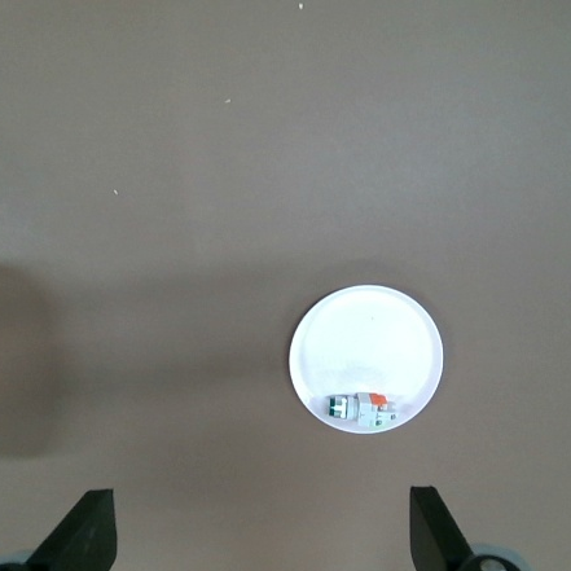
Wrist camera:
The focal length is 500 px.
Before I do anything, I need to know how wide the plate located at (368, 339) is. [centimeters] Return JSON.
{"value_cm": 18.5}
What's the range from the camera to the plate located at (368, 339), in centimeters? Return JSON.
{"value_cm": 61.1}
